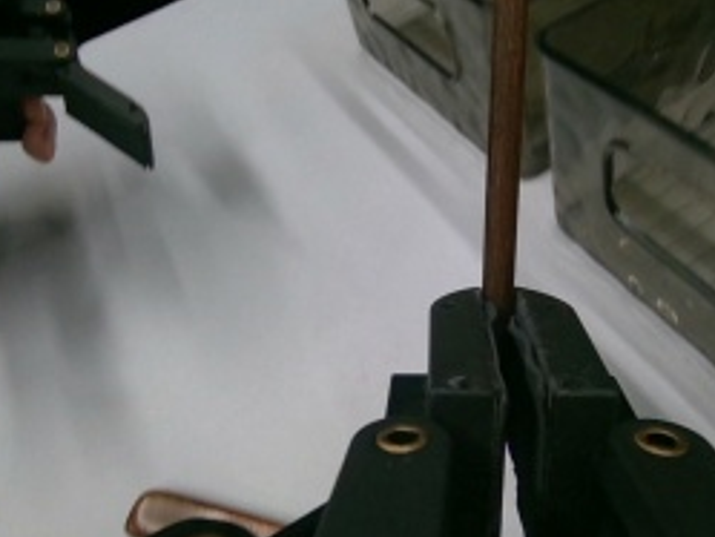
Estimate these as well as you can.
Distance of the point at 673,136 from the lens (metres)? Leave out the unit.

0.137

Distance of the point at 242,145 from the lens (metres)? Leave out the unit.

0.323

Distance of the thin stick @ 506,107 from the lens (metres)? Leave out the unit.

0.091

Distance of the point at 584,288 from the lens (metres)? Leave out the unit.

0.205

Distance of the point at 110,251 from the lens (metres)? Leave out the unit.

0.299

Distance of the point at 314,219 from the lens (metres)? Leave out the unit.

0.271

